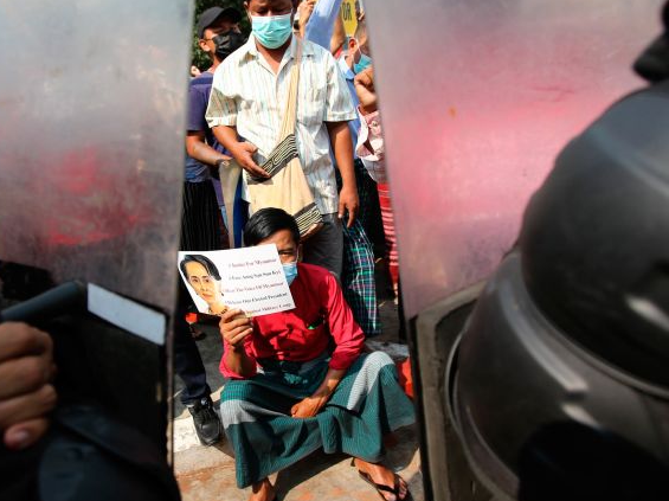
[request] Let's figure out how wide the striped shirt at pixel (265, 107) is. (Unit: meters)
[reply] 0.53
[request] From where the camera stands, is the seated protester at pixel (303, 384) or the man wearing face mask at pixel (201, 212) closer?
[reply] seated protester
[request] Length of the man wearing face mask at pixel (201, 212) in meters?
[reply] 1.74
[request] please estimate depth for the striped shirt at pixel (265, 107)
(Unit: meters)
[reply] 2.03
